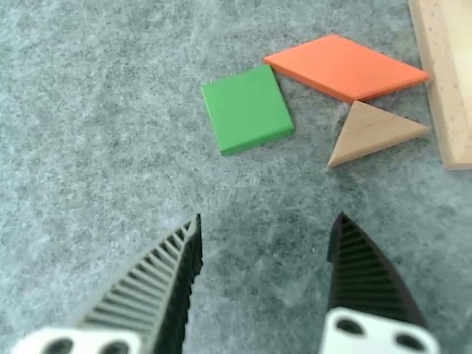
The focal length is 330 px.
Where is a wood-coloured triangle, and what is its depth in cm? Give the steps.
Pixel: (376, 132)
Edge pixels: (363, 102), (380, 150)
Size in the image = sqrt((380 - 363)^2 + (150 - 102)^2) = 51 px
Physical size: about 2.1 cm
Distance from the camera = focal length * physical size / size in the image = 330 * 2.1 / 51 = 13.6 cm
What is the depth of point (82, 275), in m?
0.14
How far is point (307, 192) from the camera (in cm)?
13.9
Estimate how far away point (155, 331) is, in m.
0.08
